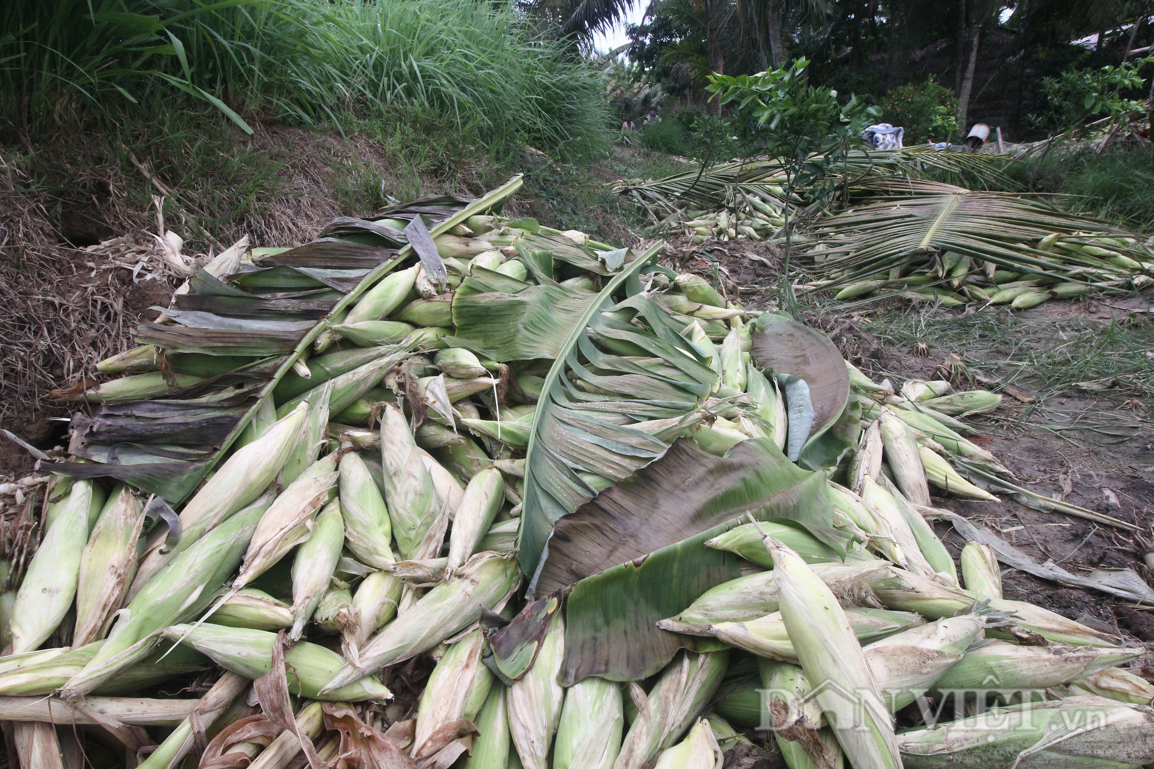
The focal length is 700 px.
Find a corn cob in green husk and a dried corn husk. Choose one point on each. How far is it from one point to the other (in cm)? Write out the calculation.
Corn cob in green husk: pixel (258, 661), depth ≈ 67.2 cm
Dried corn husk: pixel (107, 566), depth ≈ 71.5 cm
Offset across the image ≈ 19.2 cm
Depth offset = 71.5 - 67.2 = 4.3 cm
Total distance = sqrt(offset across the image^2 + depth offset^2) = sqrt(19.2^2 + 4.3^2) = 19.7 cm
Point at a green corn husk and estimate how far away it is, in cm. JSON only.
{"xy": [779, 641], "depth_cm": 66.4}
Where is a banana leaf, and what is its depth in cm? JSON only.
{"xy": [604, 395], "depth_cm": 109.8}
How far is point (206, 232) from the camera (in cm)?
139.5
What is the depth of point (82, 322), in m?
1.119
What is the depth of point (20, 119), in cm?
125.2
